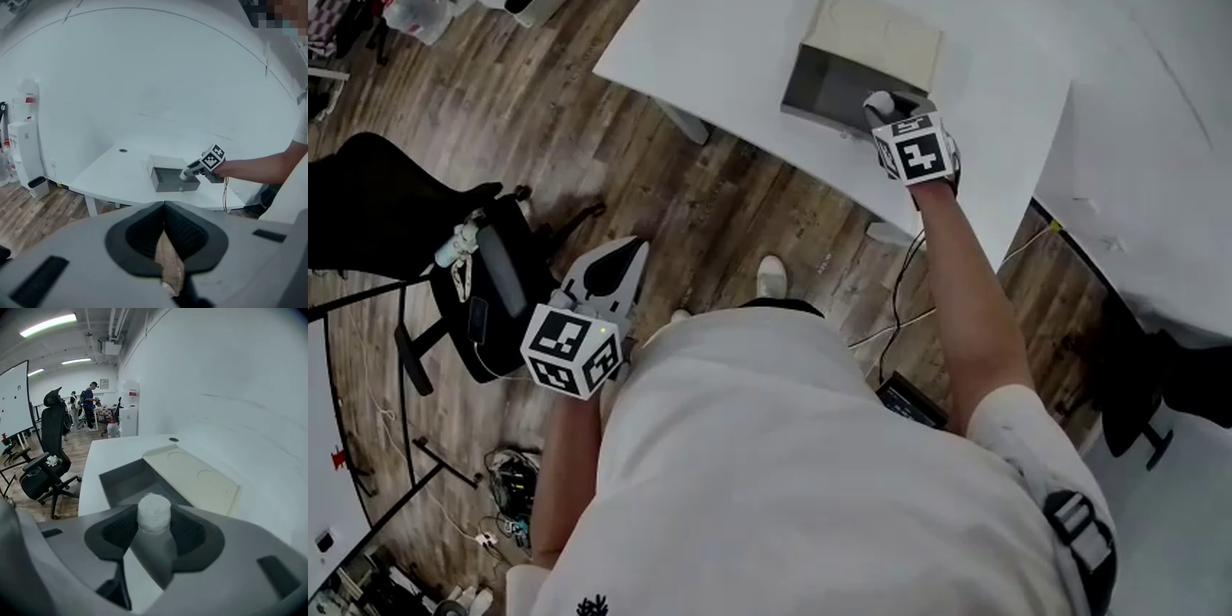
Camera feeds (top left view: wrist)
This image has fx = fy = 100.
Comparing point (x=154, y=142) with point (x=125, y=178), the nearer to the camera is point (x=125, y=178).
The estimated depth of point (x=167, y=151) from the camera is 91.5 cm.
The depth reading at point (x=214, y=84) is 70.1 cm.
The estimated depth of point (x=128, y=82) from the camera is 70.5 cm.
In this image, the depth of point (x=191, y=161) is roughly 88.7 cm.
